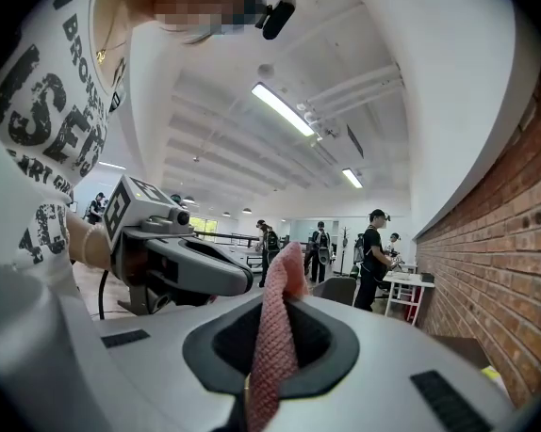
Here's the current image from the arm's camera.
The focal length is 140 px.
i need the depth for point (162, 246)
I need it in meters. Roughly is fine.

I'd say 0.10 m.

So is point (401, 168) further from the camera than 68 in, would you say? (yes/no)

Yes

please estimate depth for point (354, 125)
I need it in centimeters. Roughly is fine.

It's about 220 cm away.

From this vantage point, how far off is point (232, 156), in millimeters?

4376 mm, roughly.

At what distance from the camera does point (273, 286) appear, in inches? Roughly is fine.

Approximately 4 in.

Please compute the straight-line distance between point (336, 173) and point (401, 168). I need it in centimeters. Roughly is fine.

Straight line: 206 cm.

